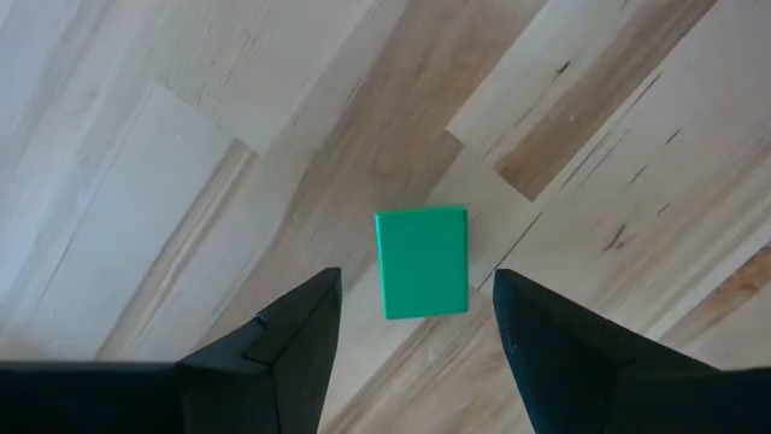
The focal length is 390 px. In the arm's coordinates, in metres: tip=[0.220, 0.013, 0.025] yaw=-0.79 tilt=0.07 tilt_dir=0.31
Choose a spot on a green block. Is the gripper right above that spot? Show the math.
Green block: pixel (421, 262)
Going straight down, the gripper lands at: (416, 258)
Gap right in the picture ~ 0.001 m
Gap up in the picture ~ -0.001 m
Picture right, in the arm's axes = (cos(yaw), sin(yaw)) = (cos(-0.79), sin(-0.79)) = (0.704, -0.710)
Picture up, in the arm's axes = (-sin(yaw), cos(yaw)) = (0.710, 0.704)
Move = gap right * picture right + gap up * picture up = 0.001 * (0.704, -0.710) + (-0.001) * (0.710, 0.704) = (0.000, -0.001) m
Goal = tip + move = (0.220, 0.013) + (0.000, -0.001) = (0.220, 0.012) m
Distance to move = sqrt(0.000**2 + (-0.001)**2) = 0.001 m
Lined up (within 0.02 m)? 0.001 < 0.02, so yes
